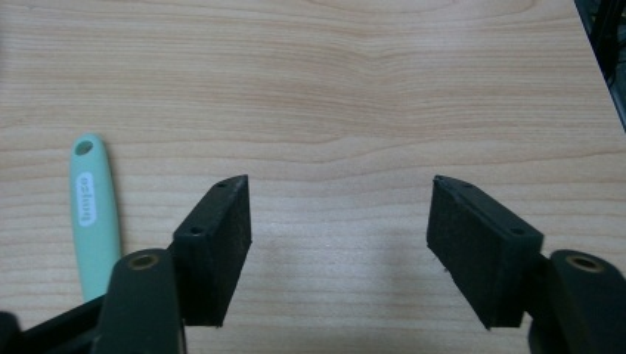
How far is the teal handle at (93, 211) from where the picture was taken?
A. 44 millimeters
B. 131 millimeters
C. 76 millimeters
B. 131 millimeters

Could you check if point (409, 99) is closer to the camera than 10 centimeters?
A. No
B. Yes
A. No

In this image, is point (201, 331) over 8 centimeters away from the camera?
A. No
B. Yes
B. Yes

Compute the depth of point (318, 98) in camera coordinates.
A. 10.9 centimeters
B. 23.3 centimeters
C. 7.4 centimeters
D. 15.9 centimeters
D. 15.9 centimeters

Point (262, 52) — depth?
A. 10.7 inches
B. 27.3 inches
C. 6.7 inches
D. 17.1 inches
C. 6.7 inches

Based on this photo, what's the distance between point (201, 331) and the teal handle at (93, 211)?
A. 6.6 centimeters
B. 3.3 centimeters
A. 6.6 centimeters

